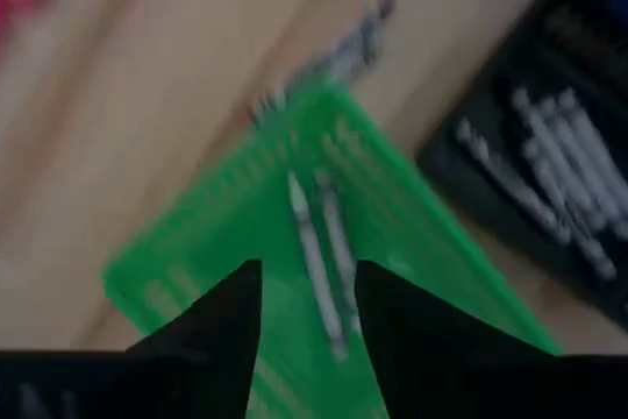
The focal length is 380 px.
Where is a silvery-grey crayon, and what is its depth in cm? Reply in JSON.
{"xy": [498, 168], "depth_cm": 18.5}
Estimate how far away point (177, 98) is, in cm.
18.7
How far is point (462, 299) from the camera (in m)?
0.17
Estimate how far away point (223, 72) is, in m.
0.19
